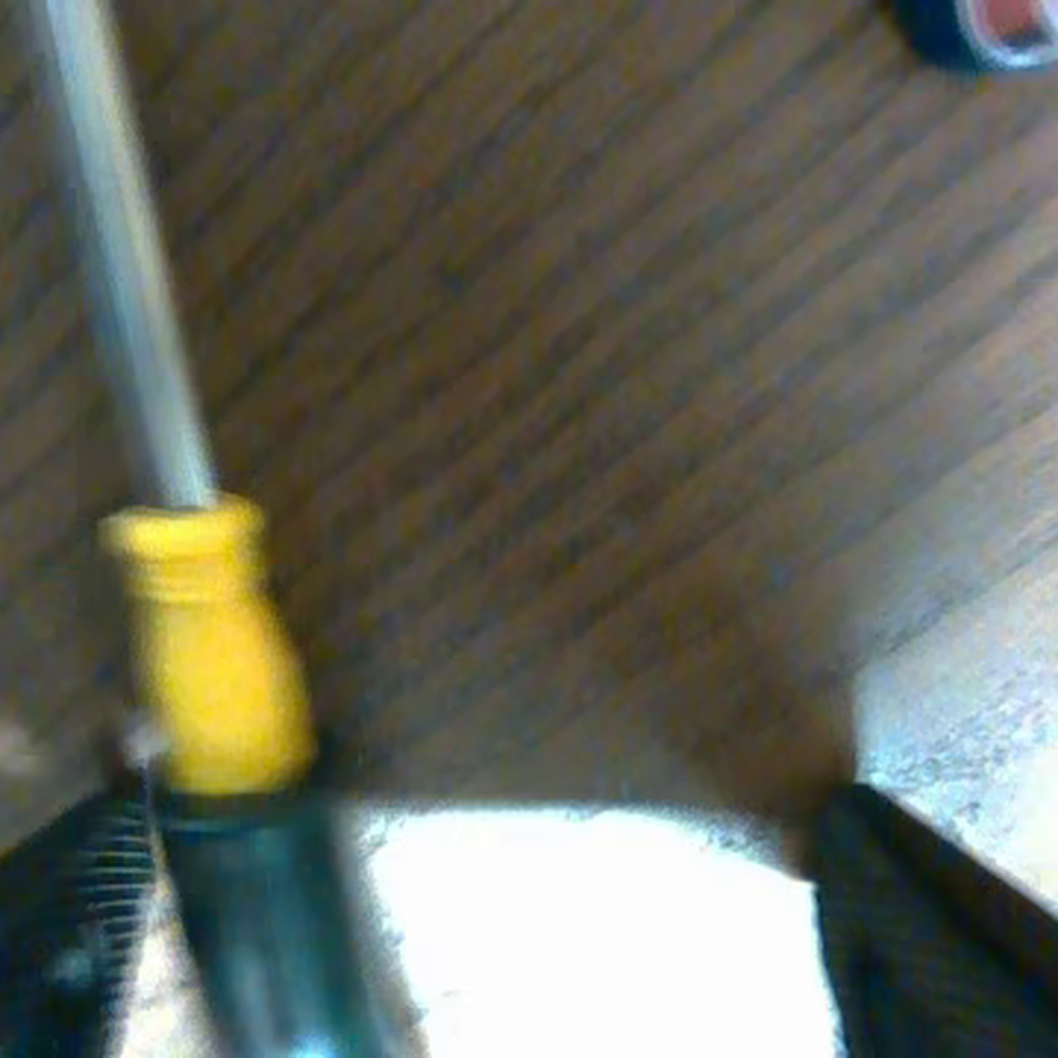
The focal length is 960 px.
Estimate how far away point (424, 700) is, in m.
0.09
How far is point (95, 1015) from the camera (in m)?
0.09
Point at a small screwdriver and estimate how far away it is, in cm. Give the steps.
Location: (248, 827)
Endpoints: (110, 548), (259, 514)
Size in the image = sqrt((259 - 110)^2 + (548 - 514)^2) = 153 px
Physical size: about 1.4 cm
Depth = focal length * physical size / size in the image = 960 * 1.4 / 153 = 8.8 cm
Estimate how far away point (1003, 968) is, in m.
0.06
